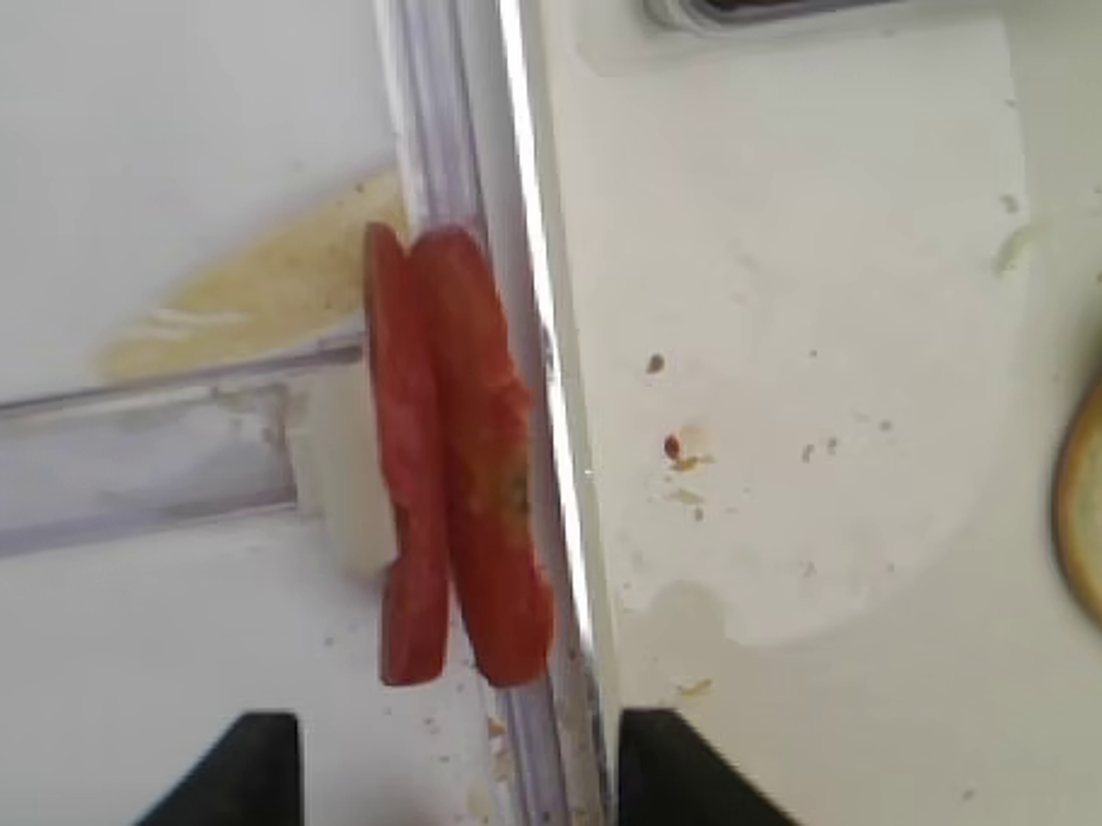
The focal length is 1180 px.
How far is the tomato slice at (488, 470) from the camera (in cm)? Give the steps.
True span ≈ 8.6 cm
Endpoints: (457, 229), (517, 684)
Span in the image = √((517 - 457)² + (684 - 229)²) = 459 px
Distance = focal length × true span / span in the image = 1180 × 8.6 / 459 = 22.1 cm
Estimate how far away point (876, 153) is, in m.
0.255
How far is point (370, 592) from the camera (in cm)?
27.7
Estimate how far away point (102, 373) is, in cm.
25.9
